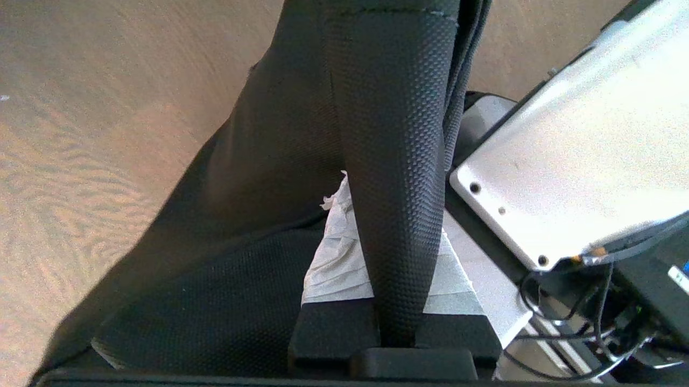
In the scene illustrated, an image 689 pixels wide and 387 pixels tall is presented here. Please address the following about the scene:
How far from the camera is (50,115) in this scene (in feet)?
1.691

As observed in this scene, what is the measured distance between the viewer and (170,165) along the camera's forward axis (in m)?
0.597

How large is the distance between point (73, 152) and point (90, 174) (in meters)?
0.040

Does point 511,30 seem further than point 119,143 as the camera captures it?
Yes

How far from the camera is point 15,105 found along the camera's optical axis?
0.497 m

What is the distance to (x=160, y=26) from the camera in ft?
1.856

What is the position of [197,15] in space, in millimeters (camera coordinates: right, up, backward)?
(-252, 309, -588)

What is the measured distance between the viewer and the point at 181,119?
1.959 feet

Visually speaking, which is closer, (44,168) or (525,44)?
(44,168)

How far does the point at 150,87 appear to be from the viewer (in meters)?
0.570

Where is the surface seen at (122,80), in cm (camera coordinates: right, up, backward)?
(-35.5, 18.7, -55.1)

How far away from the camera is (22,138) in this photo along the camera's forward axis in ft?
1.661

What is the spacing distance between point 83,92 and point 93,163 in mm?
108

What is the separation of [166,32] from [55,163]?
0.885 ft

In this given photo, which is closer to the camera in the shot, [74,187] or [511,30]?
[74,187]

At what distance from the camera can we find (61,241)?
545 mm

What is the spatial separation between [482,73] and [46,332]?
1045mm

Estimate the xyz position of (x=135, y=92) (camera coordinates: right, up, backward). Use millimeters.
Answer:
(-340, 171, -561)

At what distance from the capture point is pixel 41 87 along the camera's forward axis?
50.7 cm

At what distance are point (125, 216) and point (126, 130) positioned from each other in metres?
0.142

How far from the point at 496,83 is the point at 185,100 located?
75.9 centimetres
